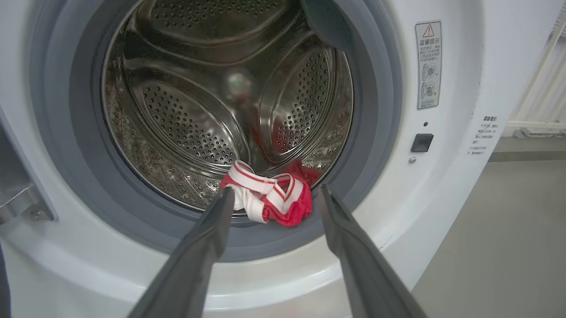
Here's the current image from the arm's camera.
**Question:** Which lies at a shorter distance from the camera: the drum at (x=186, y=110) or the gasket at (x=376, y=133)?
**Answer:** gasket

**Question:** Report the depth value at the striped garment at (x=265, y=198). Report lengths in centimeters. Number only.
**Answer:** 28.1

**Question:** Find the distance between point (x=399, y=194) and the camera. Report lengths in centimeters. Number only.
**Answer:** 28.2

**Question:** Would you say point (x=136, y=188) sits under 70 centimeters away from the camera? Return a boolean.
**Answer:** True

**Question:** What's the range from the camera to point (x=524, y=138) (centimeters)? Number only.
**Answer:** 152.1

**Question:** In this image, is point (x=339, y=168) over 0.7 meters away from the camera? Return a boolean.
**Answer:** False

